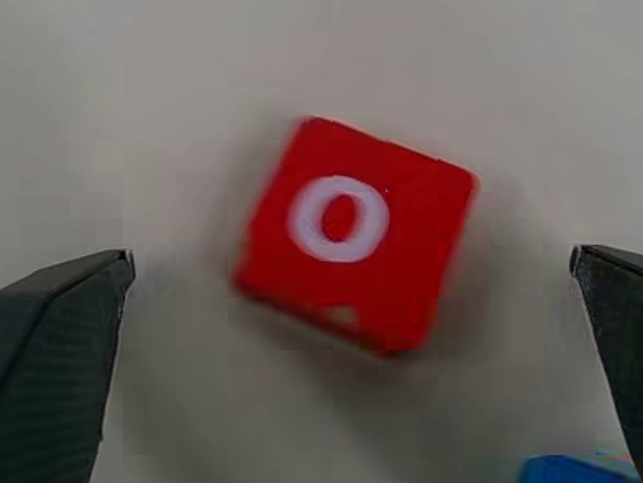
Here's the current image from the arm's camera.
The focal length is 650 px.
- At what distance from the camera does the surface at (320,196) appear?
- Approximately 4.2 inches.
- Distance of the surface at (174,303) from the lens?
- I'd estimate 4.4 inches.
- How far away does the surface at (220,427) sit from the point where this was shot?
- 4.1 inches or so.
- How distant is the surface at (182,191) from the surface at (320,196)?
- My estimate is 1.1 inches.
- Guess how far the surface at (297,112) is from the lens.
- It's roughly 4.9 inches from the lens.
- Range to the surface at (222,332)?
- 4.4 inches.
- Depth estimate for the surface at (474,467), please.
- Around 4.1 inches.
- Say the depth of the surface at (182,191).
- 4.7 inches.
